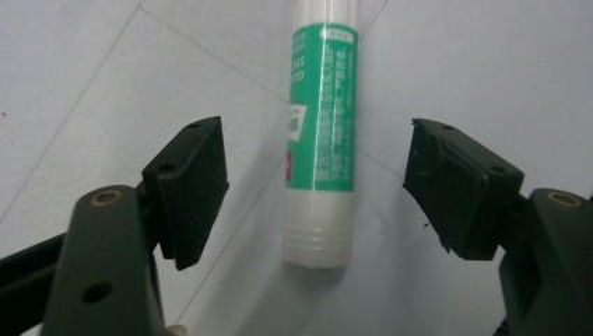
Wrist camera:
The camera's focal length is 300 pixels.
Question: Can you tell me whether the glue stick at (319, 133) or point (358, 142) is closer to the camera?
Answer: glue stick at (319, 133)

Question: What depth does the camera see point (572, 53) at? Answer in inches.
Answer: 4.7

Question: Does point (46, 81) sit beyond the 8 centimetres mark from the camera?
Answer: yes

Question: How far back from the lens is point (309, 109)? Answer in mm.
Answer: 104

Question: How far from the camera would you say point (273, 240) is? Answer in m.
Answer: 0.126

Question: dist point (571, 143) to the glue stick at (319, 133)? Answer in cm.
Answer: 10.2

